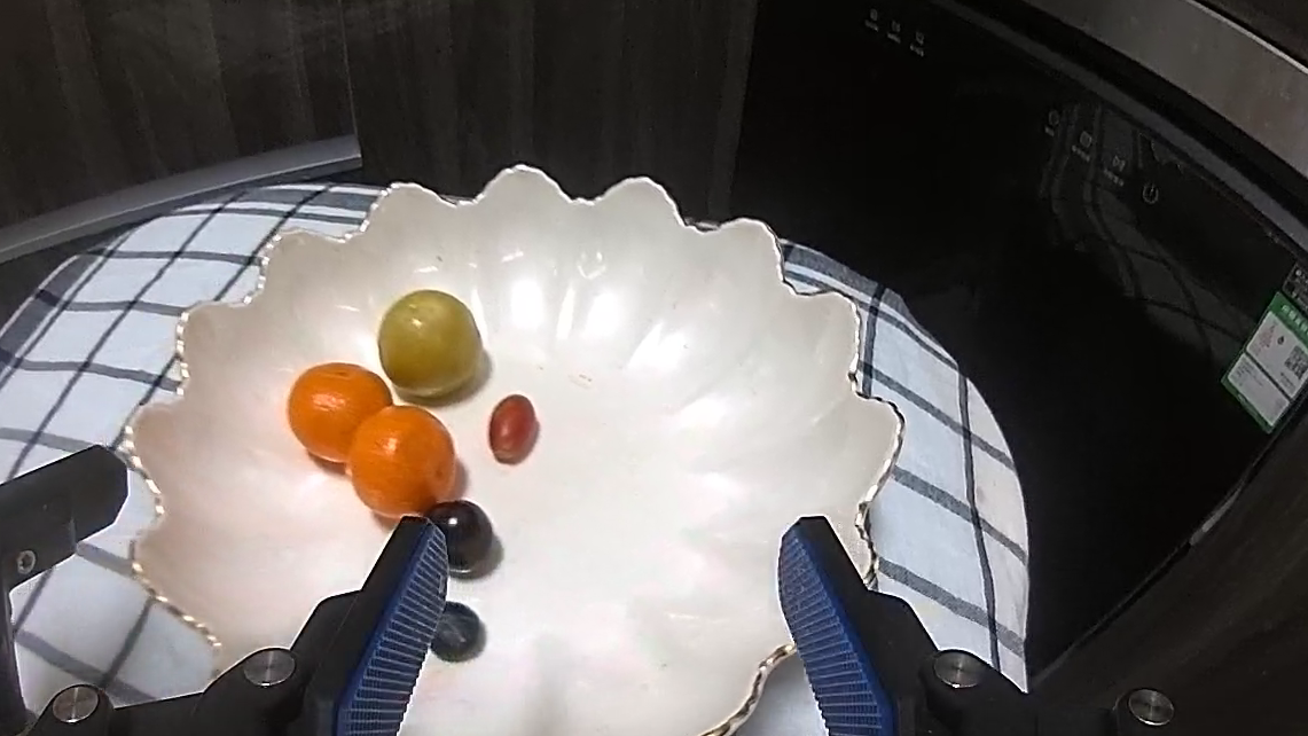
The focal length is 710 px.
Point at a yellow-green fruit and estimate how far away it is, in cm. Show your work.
Location: (427, 334)
Edge pixels: (420, 290), (438, 397)
Size in pixels = √((438 - 420)² + (397 - 290)²) = 109 px
Actual size ≈ 4.8 cm
Distance from the camera = focal length × actual size / size in pixels = 710 × 4.8 / 109 = 31.3 cm
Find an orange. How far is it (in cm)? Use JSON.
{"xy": [330, 397], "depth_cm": 27.1}
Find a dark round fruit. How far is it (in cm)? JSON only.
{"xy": [464, 525], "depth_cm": 24.3}
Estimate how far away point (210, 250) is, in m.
0.406
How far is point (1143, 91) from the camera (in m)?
0.301
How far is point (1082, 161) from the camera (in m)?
0.355
